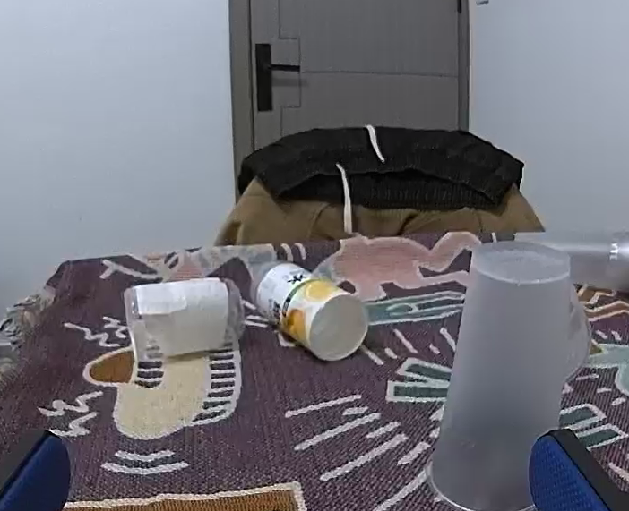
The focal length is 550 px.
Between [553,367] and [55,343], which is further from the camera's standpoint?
[55,343]

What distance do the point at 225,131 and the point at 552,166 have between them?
3.587 feet

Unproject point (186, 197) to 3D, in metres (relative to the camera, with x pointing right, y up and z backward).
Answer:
(-0.451, 0.208, -1.918)

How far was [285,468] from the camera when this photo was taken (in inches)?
13.68

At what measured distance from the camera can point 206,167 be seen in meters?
1.904

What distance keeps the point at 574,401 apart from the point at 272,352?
0.908ft

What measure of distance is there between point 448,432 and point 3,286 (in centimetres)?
196.6

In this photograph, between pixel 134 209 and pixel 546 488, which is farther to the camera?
pixel 134 209

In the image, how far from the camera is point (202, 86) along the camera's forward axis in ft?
5.954

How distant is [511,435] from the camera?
0.933 feet

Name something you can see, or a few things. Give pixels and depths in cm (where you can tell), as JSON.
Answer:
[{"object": "frosted plastic cup", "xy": [507, 375], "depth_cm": 27.9}, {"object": "clear bottle", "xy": [185, 317]}]

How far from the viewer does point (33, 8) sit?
1588mm

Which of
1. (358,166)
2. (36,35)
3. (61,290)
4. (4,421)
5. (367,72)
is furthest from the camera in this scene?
(367,72)

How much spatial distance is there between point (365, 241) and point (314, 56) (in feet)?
4.351

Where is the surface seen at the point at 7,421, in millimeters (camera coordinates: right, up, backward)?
(-221, -119, -341)

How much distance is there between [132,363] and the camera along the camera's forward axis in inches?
19.00

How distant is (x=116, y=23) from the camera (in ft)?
5.511

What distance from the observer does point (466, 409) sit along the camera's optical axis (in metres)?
0.297
